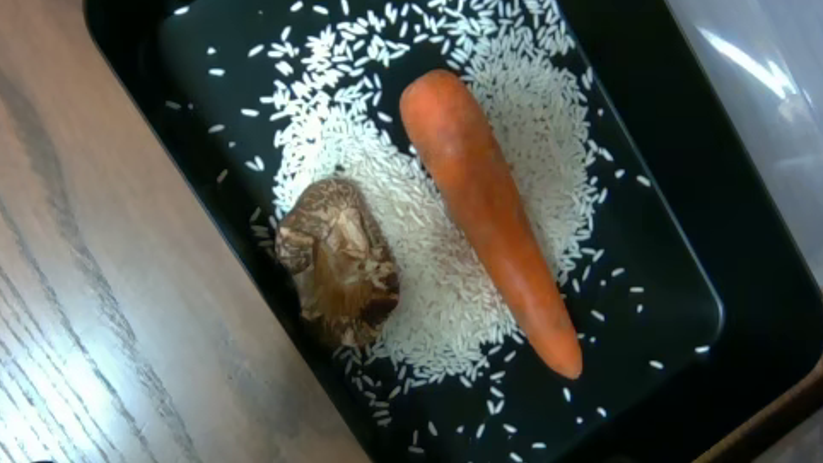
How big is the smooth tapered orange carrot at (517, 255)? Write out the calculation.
Physical size ≈ 13.6 cm
Opposite edges: (420, 77), (580, 371)
Size in pixels = √((580 - 420)² + (371 - 77)²) = 335 px
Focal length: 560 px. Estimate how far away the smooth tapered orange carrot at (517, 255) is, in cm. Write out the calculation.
Distance = focal length · physical size / size in pixels = 560 · 13.6 / 335 = 22.7 cm
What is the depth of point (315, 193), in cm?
20.9
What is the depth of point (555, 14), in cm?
24.1
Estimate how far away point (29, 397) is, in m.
0.222
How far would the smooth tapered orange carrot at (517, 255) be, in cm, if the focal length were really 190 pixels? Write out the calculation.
Distance = focal length · physical size / size in pixels = 190 · 13.6 / 335 = 7.7 cm
